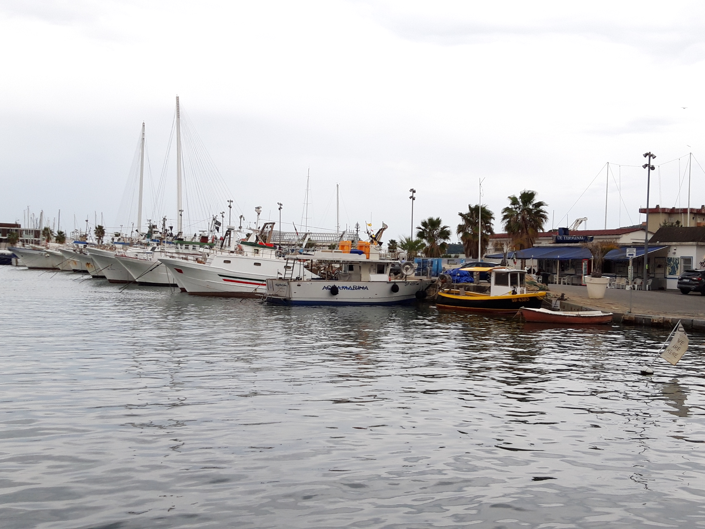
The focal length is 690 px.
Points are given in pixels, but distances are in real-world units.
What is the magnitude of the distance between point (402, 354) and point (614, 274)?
135 feet

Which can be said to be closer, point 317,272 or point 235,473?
point 235,473

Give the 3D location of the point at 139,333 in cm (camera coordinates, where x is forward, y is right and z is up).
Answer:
(2665, -809, -261)

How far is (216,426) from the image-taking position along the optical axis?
1208 cm

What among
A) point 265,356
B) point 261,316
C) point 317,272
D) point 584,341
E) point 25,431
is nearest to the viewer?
point 25,431

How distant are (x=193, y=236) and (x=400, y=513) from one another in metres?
64.2

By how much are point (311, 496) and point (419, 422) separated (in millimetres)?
4281

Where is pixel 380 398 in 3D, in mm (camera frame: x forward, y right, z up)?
(14762, 591, -2846)

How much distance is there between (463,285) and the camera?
43.6 m

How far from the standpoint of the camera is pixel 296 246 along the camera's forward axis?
52.1 m

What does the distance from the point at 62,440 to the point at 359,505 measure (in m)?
5.35

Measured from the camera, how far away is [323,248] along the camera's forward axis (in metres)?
56.0

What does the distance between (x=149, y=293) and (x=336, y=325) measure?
27.3 metres

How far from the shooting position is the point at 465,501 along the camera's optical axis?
8489mm

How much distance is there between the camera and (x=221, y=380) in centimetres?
1668

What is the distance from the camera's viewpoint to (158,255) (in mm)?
62715

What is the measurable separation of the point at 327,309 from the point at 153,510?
32.8 metres

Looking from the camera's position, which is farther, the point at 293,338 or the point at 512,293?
the point at 512,293

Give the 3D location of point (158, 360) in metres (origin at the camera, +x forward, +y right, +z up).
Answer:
(19.58, -5.42, -2.69)

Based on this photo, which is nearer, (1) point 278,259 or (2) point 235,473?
(2) point 235,473

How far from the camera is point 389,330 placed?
29775 millimetres

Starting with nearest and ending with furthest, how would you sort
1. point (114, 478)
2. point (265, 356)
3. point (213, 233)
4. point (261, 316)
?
1. point (114, 478)
2. point (265, 356)
3. point (261, 316)
4. point (213, 233)

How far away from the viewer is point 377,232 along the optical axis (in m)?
49.3
